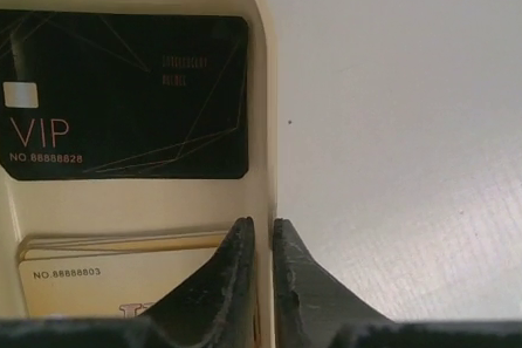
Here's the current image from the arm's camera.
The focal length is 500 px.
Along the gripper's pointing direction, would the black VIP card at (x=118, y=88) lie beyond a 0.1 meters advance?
no
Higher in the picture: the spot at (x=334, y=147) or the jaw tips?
the spot at (x=334, y=147)
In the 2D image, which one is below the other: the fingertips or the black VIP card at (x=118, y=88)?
the fingertips
